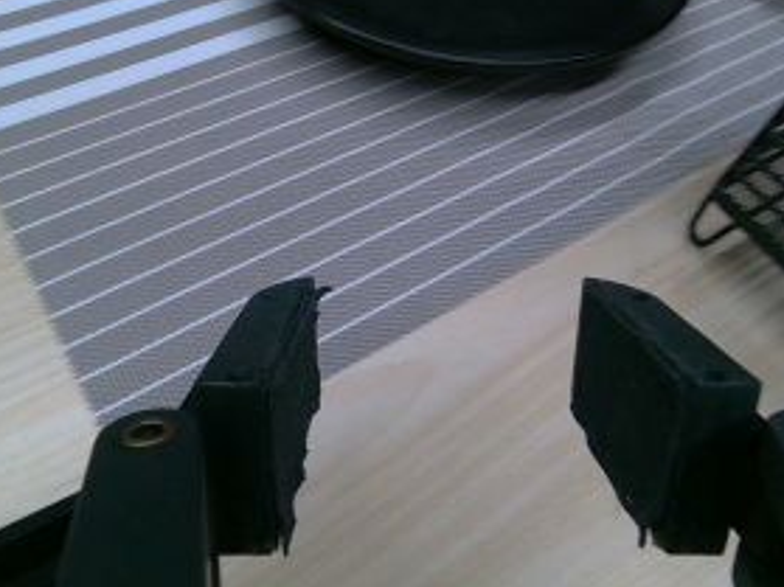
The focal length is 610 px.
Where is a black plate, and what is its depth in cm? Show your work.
Location: (462, 15)
Endpoints: (307, 16), (673, 16)
Size in the image = 673 - 307 = 366 px
Real size ~ 14.9 cm
Depth = focal length * real size / size in the image = 610 * 14.9 / 366 = 24.8 cm
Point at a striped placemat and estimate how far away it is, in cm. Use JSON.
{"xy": [217, 155], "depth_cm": 22.9}
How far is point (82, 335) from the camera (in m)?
0.188
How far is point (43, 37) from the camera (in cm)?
25.5
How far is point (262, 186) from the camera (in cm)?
22.3
